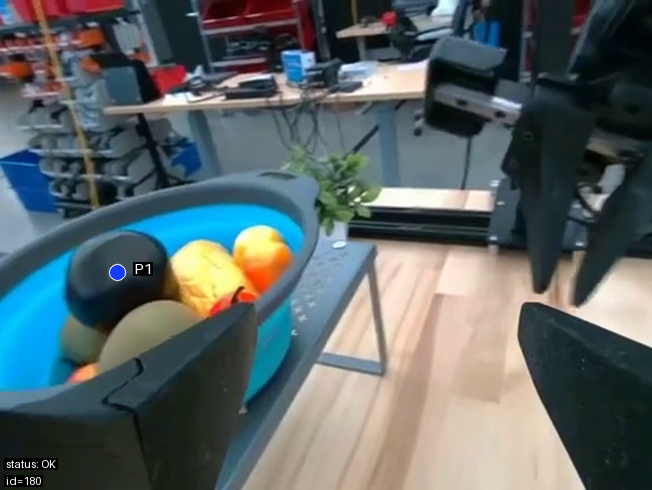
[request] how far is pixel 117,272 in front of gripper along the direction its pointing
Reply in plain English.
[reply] Around 4.3 inches to go.
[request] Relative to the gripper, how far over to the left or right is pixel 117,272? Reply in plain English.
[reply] 5.1 inches left or so.
